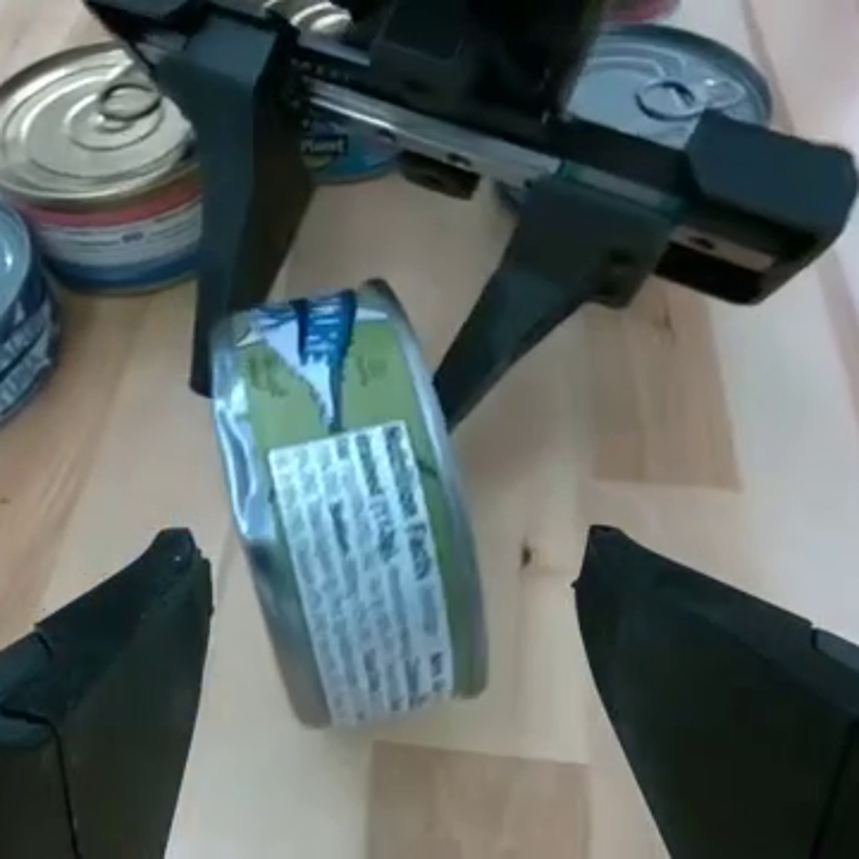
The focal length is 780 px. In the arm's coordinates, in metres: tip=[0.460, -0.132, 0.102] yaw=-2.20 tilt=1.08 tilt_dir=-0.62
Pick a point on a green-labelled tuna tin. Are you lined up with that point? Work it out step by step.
Green-labelled tuna tin: pixel (349, 511)
Where the gripper would land if it went straight down: (384, 641)
Gap right in the image ≈ -0.006 m
Gap up in the image ≈ 0.013 m
Image right, in the arm's axes = (cos(yaw), sin(yaw)) = (cos(-2.20), sin(-2.20)) = (-0.589, -0.808)
Image up, in the arm's axes = (-sin(yaw), cos(yaw)) = (0.808, -0.589)
Move = gap right × image right + gap up × image up = -0.006 × (-0.589, -0.808) + 0.013 × (0.808, -0.589) = (0.014, -0.003) m
Target = tip + move = (0.460, -0.132) + (0.014, -0.003) = (0.474, -0.135) m
Distance to move = √(0.014² + (-0.003)²) = 0.014 m
Lined up (within 0.02 m)? 0.014 < 0.02, so yes
